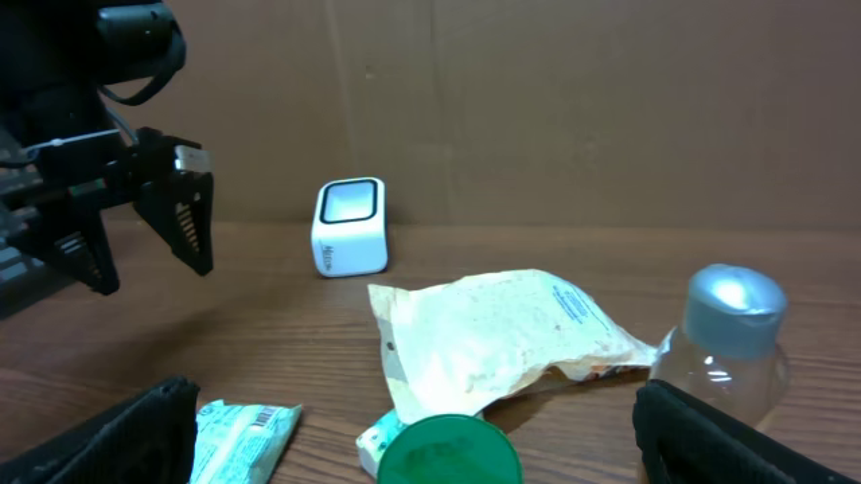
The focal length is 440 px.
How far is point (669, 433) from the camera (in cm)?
8.3
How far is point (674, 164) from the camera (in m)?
0.533
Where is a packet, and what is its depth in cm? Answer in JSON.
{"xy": [476, 334], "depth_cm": 33.5}
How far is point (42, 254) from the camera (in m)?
0.334
